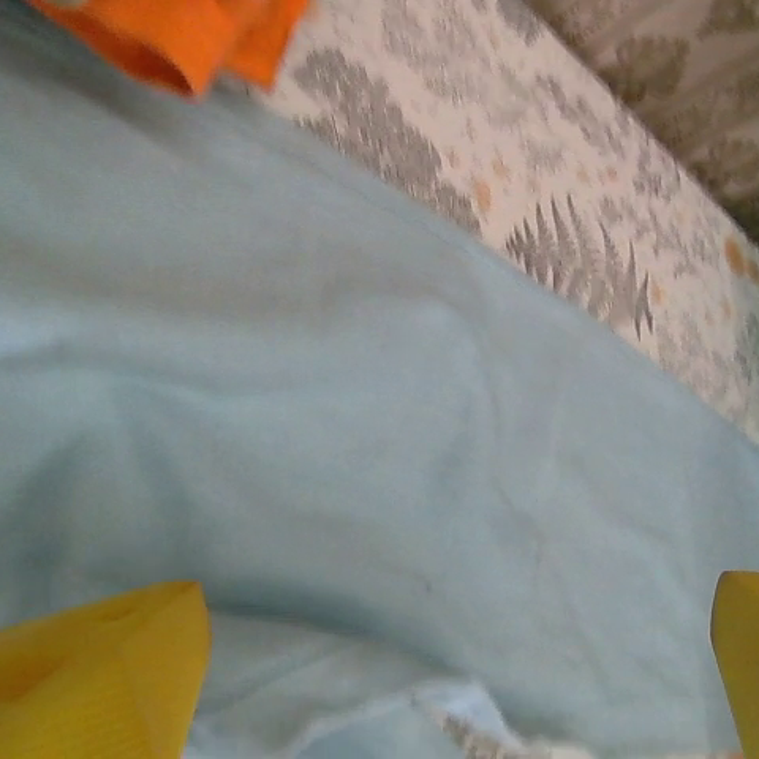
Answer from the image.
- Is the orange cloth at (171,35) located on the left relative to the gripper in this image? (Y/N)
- Y
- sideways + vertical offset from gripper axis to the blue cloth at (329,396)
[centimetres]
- Move the gripper 5.2 cm to the left and 5.1 cm down.
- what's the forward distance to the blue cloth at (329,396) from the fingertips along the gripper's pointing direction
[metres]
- Approx. 0.167 m.
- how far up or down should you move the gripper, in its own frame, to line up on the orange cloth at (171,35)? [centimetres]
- Go 8.5 cm up.
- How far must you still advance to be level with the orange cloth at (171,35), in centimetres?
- Approx. 13.9 cm.
